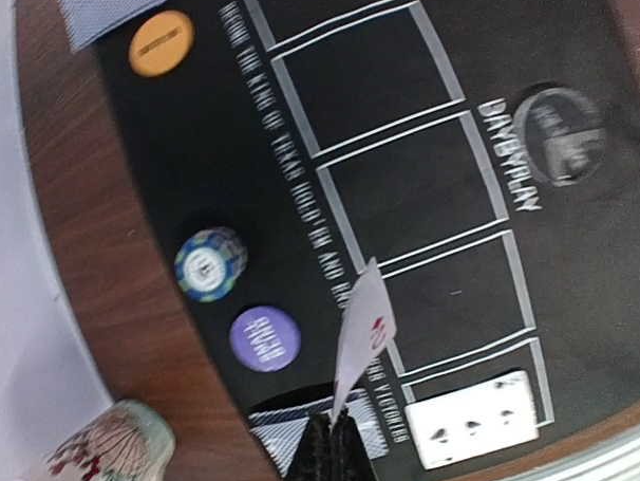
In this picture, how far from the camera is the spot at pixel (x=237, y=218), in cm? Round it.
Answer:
Depth: 23 centimeters.
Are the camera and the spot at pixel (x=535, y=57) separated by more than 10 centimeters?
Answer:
yes
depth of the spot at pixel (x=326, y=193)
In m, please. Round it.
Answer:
It's about 0.21 meters away.
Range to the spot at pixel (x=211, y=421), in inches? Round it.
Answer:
The depth is 10 inches.
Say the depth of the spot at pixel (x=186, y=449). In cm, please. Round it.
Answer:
Maybe 28 centimeters.
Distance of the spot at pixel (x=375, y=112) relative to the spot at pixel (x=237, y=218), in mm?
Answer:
Around 109 millimeters.
